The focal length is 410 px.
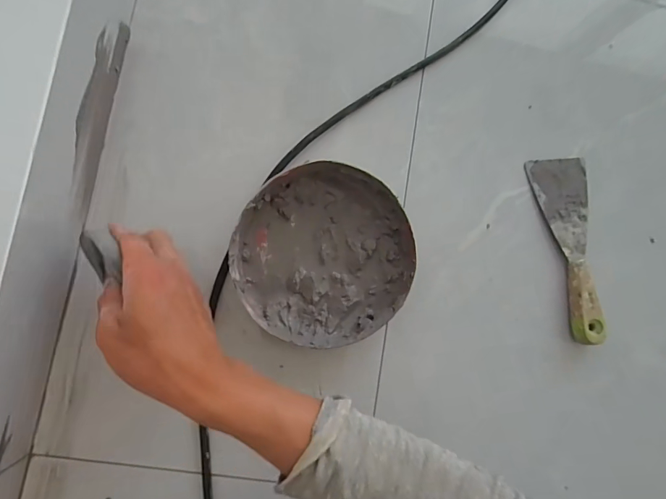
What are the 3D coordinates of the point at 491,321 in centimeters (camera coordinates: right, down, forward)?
(17.1, 7.8, 44.5)

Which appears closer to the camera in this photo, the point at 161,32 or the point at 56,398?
the point at 56,398

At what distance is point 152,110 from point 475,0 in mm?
381

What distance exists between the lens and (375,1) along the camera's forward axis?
46.7cm

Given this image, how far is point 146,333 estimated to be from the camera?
265 millimetres

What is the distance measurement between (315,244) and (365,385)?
15.1 cm

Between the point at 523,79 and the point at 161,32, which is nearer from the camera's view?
the point at 161,32

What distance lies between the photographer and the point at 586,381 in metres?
0.506

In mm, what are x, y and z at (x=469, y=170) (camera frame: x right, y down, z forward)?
(149, -87, 454)

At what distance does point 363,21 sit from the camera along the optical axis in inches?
18.13

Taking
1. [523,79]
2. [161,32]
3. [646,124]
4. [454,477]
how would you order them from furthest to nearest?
[646,124]
[523,79]
[161,32]
[454,477]

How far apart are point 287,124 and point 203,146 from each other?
8.8 cm

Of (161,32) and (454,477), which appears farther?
(161,32)

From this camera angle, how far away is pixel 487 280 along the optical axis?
0.443 meters

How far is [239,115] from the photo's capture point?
42.1 centimetres

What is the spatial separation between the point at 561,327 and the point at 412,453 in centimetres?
27.5

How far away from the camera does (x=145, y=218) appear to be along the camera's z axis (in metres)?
0.401

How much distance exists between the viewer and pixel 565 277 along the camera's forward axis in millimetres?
452

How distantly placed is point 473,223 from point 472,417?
0.661ft

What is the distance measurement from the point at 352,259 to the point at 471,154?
0.180 metres

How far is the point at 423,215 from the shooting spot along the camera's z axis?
1.424 ft

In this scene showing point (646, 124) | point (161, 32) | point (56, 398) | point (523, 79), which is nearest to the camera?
point (56, 398)

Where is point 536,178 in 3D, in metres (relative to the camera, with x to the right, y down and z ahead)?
(0.226, -0.078, 0.462)
